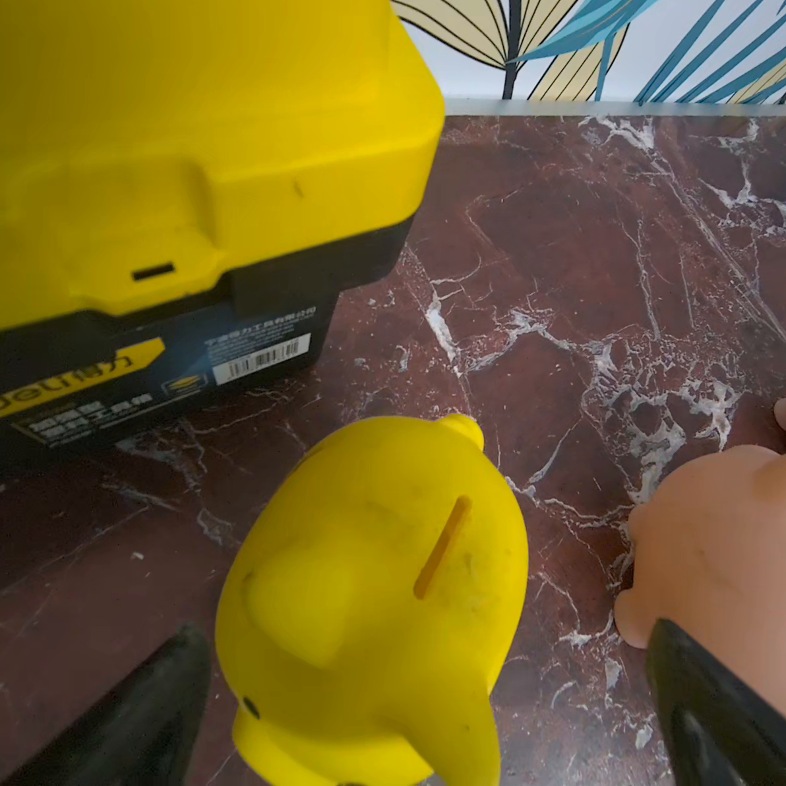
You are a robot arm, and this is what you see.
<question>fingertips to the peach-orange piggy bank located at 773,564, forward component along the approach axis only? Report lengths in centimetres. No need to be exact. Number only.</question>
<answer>7</answer>
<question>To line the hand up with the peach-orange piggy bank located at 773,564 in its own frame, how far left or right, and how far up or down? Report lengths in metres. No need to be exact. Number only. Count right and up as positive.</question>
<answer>[0.15, -0.06]</answer>
